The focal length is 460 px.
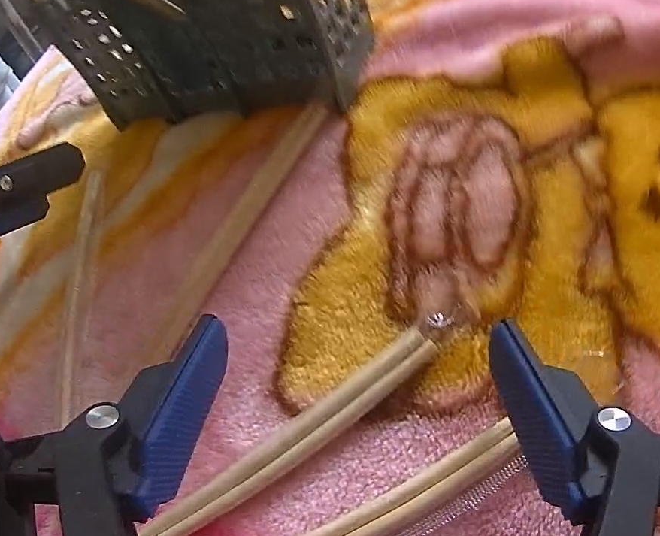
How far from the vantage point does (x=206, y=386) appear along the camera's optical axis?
0.11m

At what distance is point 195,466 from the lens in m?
0.15

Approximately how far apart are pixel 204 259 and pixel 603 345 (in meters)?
0.15

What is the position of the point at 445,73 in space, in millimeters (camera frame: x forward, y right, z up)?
(198, 54, 91)

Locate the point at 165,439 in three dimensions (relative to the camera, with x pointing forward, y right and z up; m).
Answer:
(0.082, -0.032, -0.034)

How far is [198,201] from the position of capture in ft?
0.70

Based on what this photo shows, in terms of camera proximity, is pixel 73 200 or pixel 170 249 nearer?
pixel 170 249

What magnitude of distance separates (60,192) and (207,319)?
0.22 metres

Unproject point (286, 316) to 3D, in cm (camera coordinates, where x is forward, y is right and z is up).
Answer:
(16.6, -1.6, -1.7)

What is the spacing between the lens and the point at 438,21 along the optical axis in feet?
0.72

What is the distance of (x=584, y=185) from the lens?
5.92 inches

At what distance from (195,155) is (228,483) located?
0.16m

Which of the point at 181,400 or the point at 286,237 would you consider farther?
the point at 286,237

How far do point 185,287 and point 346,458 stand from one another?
9.8 cm

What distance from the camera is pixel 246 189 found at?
20.5 cm

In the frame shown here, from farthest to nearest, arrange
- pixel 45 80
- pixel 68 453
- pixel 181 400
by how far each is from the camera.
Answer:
1. pixel 45 80
2. pixel 181 400
3. pixel 68 453

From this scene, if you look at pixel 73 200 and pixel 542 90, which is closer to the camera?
pixel 542 90

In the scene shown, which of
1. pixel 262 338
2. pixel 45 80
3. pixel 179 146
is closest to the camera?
pixel 262 338

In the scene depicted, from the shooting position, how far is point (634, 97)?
160 millimetres

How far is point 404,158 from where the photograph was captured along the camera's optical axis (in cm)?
18.5

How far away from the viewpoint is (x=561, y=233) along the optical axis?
0.14 m

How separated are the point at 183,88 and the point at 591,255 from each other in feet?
0.72

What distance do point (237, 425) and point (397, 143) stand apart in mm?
129
